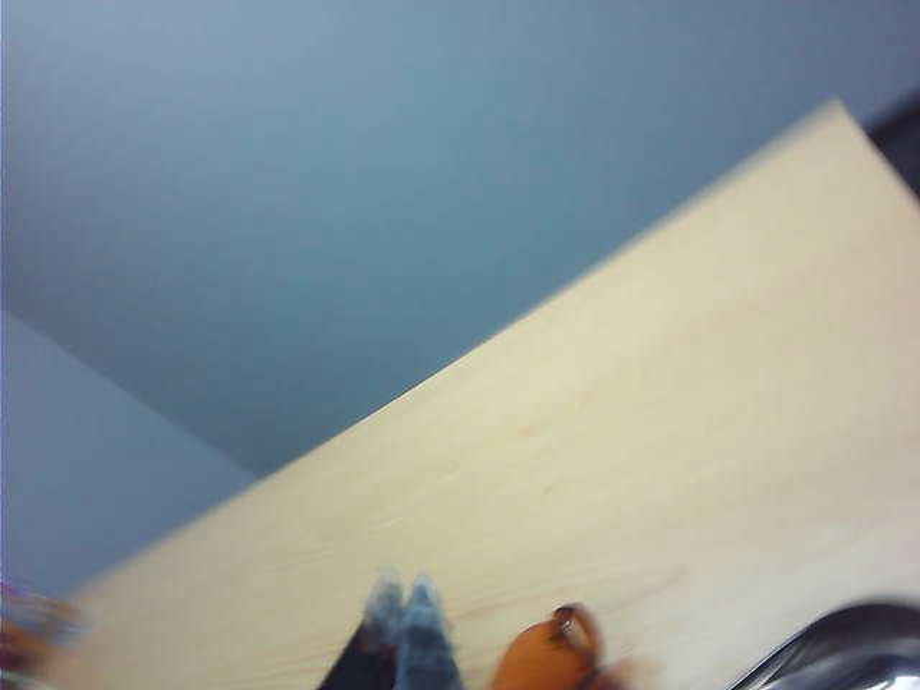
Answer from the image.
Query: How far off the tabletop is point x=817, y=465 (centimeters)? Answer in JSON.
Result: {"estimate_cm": 0.0}
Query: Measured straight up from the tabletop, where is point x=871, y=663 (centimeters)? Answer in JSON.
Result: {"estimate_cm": 3.5}
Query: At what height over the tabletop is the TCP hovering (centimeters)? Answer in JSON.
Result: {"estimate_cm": 27.8}
